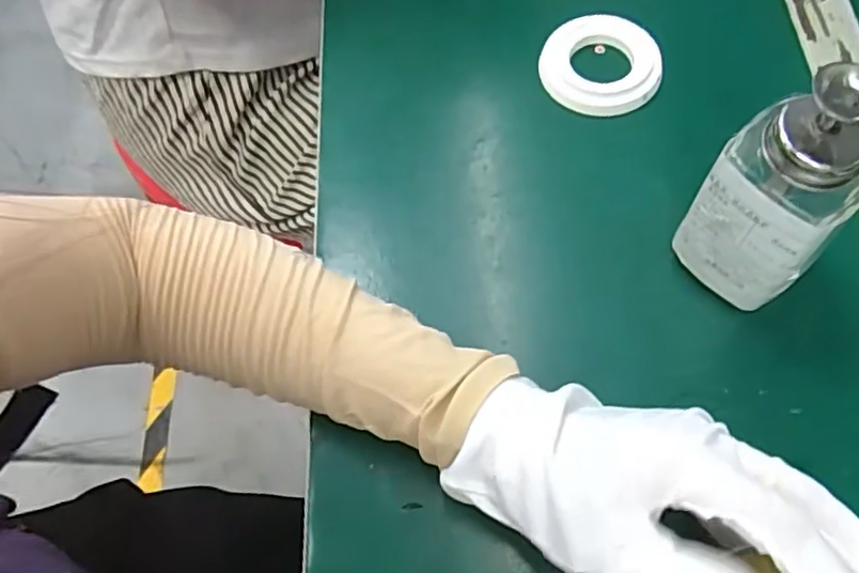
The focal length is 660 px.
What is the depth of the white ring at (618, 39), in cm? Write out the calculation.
Endpoints: (538, 66), (663, 66)
Actual size ~ 7.5 cm
Size in pixels = 663 - 538 = 125 px
Distance from the camera = focal length * actual size / size in pixels = 660 * 7.5 / 125 = 39.6 cm
